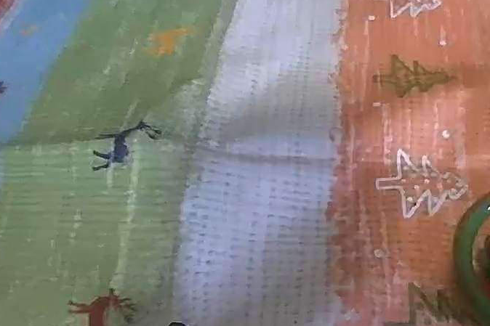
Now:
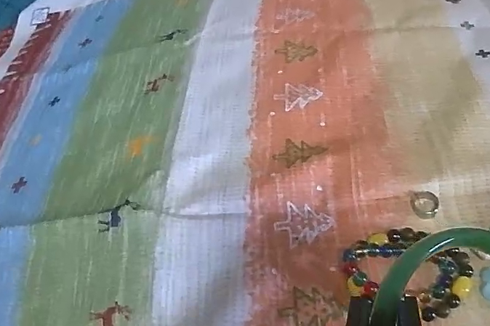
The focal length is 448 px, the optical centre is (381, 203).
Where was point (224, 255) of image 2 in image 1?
[296, 224]
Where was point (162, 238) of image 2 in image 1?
[194, 188]
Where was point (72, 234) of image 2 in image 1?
[54, 169]
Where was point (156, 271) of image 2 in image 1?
[181, 241]
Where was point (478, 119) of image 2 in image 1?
out of view
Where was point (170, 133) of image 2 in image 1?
[217, 28]
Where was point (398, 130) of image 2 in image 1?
out of view
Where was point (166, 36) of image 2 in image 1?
out of view
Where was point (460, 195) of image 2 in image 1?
out of view
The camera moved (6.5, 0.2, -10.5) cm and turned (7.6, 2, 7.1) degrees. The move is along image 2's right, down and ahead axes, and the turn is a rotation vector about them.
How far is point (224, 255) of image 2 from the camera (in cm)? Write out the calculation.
In image 1: (296, 224)
Lens distortion: too large to triangulate
Depth by eye ≈ 27.9 cm
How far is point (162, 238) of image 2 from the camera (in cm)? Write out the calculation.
In image 1: (194, 188)
Lens distortion: too large to triangulate
Depth by eye ≈ 27.9 cm
